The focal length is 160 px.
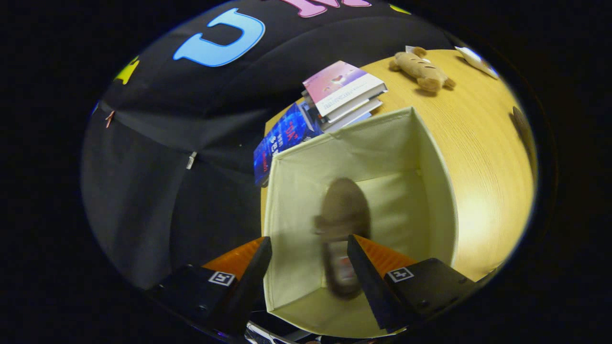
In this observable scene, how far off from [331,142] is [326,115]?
0.486 ft

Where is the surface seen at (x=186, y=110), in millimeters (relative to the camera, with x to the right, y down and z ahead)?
(-607, -378, 511)

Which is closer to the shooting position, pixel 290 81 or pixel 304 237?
pixel 304 237

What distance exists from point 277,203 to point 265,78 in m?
0.591

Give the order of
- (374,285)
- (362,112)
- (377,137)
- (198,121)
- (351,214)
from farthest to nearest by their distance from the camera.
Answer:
(198,121) > (362,112) > (351,214) > (377,137) > (374,285)

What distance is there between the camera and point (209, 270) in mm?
64

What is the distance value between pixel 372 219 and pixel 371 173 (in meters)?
0.098

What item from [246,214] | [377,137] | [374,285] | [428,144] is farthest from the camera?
[246,214]

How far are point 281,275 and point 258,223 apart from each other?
2.445 ft

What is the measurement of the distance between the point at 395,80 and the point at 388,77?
0.032 m

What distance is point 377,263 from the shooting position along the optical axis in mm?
86

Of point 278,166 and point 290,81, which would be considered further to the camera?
point 290,81

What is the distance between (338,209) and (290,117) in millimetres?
328

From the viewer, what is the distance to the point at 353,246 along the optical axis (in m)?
0.122

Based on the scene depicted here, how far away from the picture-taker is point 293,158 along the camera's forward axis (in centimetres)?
22.4

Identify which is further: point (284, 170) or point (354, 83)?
point (354, 83)

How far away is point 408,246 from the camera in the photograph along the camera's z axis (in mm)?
208

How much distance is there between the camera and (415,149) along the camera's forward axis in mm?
183

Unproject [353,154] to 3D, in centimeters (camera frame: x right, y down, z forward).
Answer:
(6.0, -3.8, 21.5)

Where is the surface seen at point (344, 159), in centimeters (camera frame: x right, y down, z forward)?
(5.1, -3.2, 22.8)

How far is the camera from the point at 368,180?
292mm

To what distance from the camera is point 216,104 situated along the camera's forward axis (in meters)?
0.551

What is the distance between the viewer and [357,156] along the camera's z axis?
218 mm
